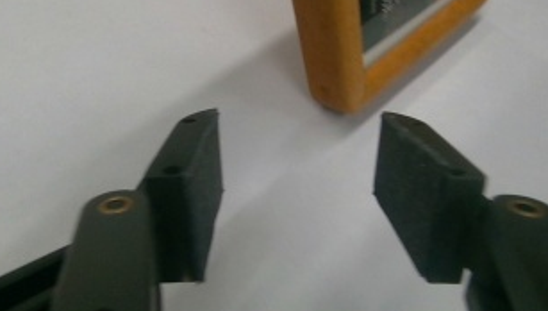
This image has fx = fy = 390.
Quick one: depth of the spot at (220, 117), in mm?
roughly 157 millimetres
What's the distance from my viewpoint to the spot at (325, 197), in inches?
roughly 5.6 inches
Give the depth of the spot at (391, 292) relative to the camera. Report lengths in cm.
roughly 12.7 centimetres
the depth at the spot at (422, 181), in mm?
roughly 83 millimetres
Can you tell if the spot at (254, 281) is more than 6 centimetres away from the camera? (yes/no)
yes
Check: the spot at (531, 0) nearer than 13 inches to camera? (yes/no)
yes
